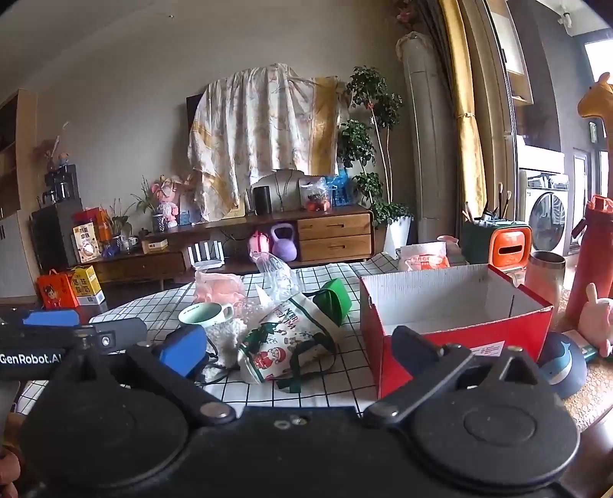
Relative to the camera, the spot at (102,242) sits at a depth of 203.8 cm.
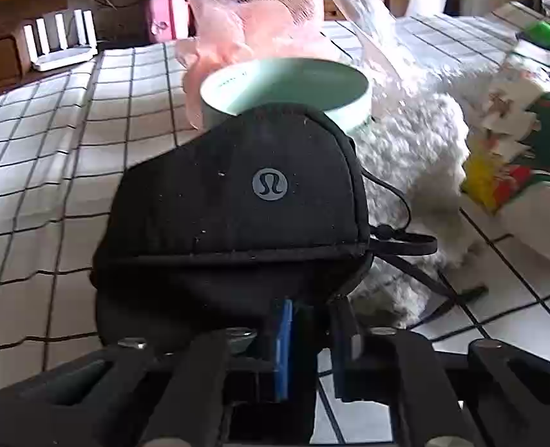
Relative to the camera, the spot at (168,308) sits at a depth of 14.6 cm.
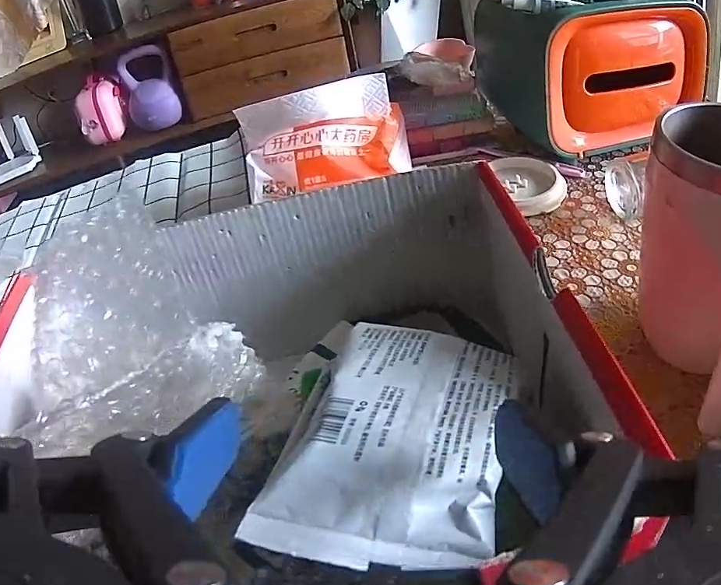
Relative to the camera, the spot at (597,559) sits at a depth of 6.4 cm.
